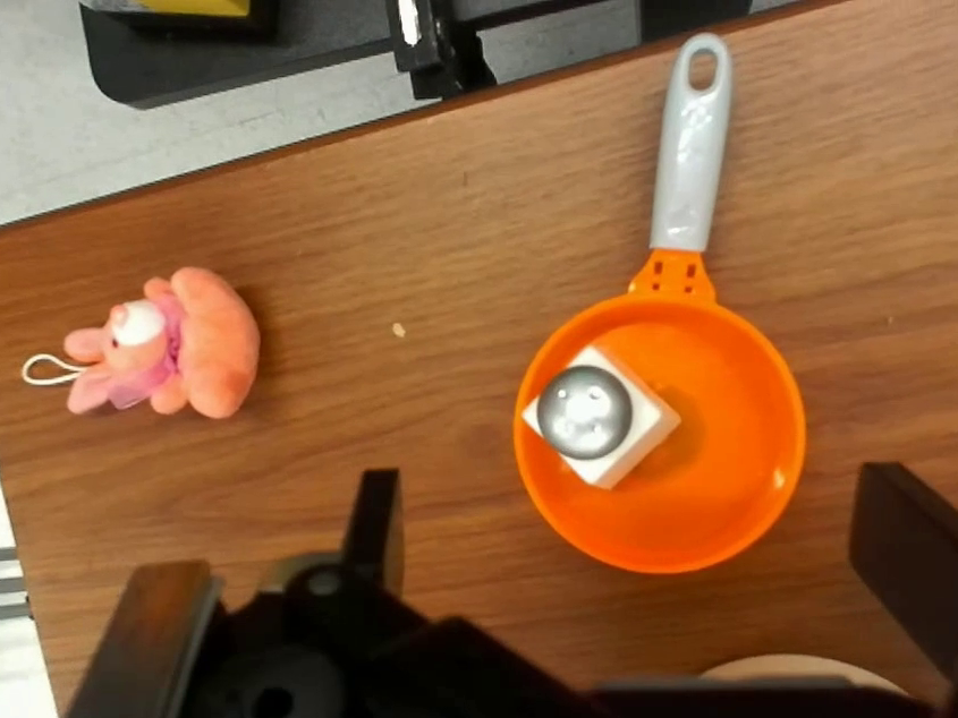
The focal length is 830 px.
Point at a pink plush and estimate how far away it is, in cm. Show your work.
Pixel: (171, 352)
Endpoints: (158, 412), (164, 280)
Apparent size = sqrt((164 - 158)^2 + (412 - 280)^2) = 132 px
Physical size: about 4.8 cm
Depth = focal length * physical size / apparent size = 830 * 4.8 / 132 = 30.2 cm
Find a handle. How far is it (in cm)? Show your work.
Pixel: (695, 109)
Endpoints: (662, 138), (723, 146)
Apparent size = sqrt((723 - 662)^2 + (146 - 138)^2) = 62 px
Physical size: about 1.9 cm
Depth = focal length * physical size / apparent size = 830 * 1.9 / 62 = 25.4 cm
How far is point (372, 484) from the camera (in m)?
0.15
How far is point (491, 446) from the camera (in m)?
0.31
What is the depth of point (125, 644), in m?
0.10
